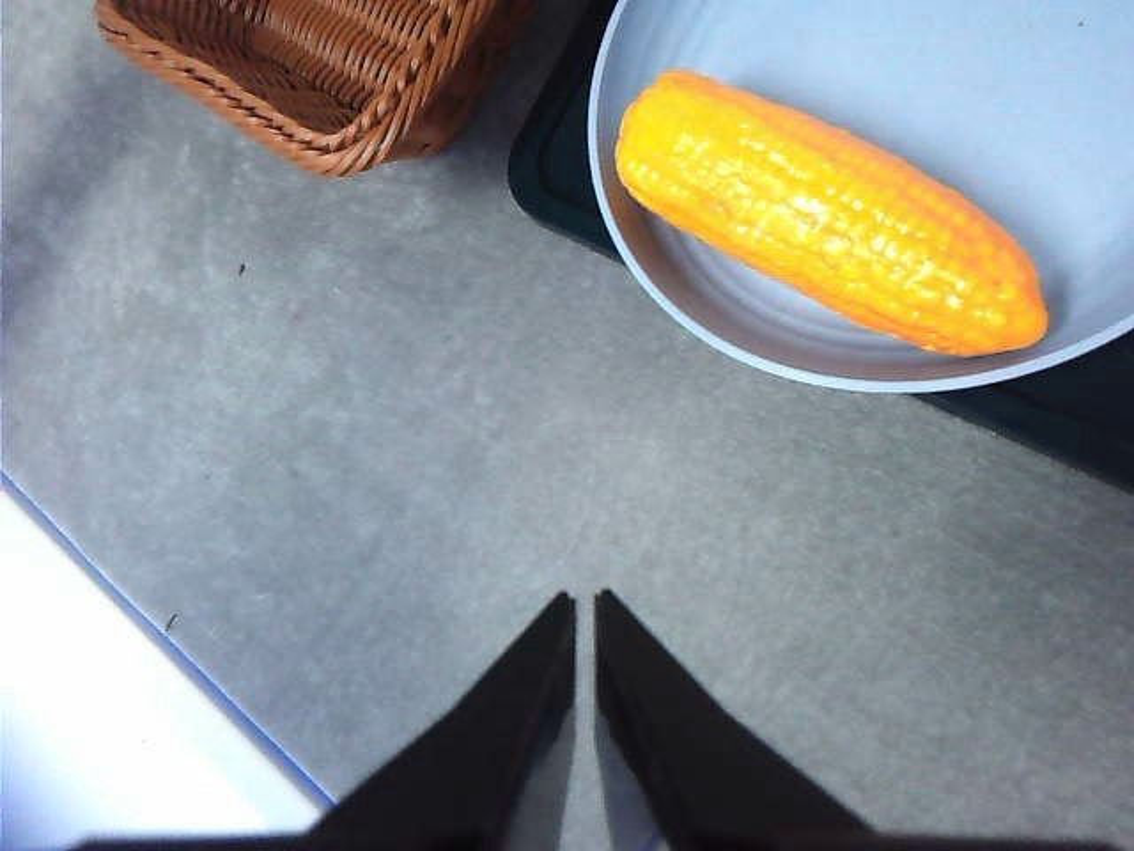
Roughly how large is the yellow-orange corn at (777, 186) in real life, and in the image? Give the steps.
Physical size: about 13.3 cm
Endpoints: (630, 108), (1046, 329)
Size in the image = sqrt((1046 - 630)^2 + (329 - 108)^2) = 471 px
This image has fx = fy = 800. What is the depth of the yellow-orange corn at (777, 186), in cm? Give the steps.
Distance = focal length * physical size / size in the image = 800 * 13.3 / 471 = 22.6 cm
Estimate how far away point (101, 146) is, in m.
0.426
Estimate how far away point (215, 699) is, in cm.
32.9
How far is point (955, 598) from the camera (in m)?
0.231
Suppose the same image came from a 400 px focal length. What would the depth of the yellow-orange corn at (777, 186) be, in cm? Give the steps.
Distance = focal length * physical size / size in the image = 400 * 13.3 / 471 = 11.3 cm
